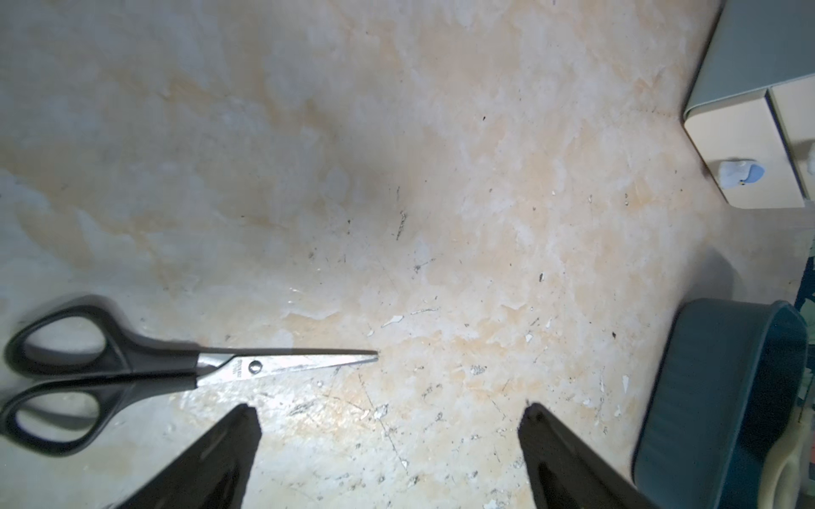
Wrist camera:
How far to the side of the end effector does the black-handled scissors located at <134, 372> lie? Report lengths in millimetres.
113 mm left
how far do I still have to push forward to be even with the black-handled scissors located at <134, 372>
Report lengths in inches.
approx. 1.0 in
